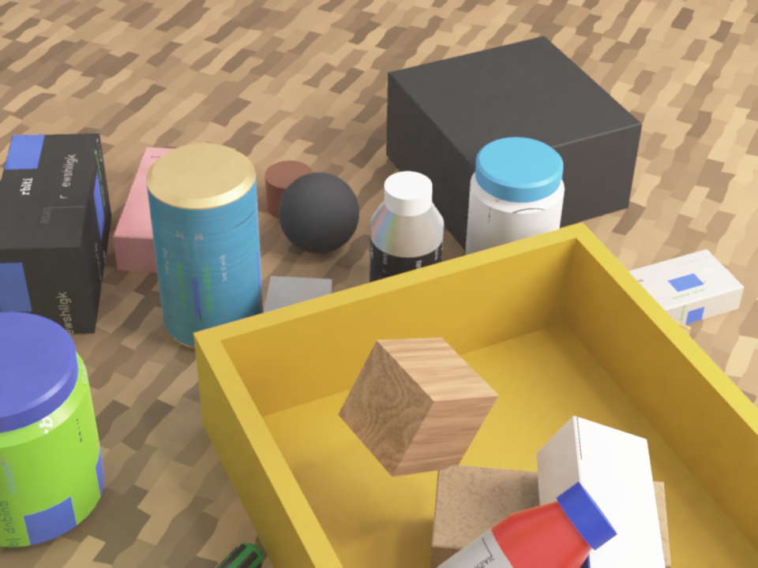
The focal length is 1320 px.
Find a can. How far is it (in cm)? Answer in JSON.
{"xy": [204, 238], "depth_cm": 79.2}
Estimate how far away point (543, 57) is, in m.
1.00
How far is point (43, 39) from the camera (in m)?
1.16
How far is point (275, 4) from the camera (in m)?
1.21
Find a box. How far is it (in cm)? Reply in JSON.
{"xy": [691, 286], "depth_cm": 88.0}
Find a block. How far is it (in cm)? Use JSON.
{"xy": [417, 405], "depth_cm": 67.3}
